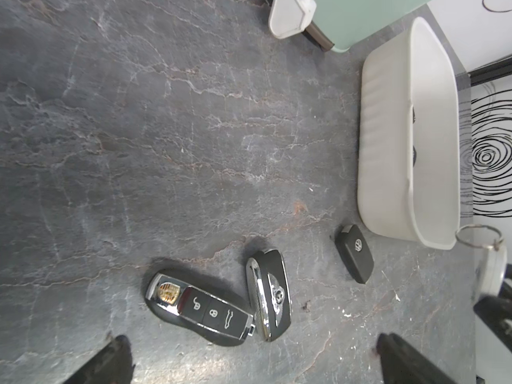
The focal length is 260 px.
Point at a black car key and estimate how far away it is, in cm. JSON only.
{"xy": [355, 258], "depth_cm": 27.7}
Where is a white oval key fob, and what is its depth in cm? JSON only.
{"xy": [489, 272], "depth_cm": 17.4}
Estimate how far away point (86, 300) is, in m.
0.140
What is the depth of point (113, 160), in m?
0.152
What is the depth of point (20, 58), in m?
0.129
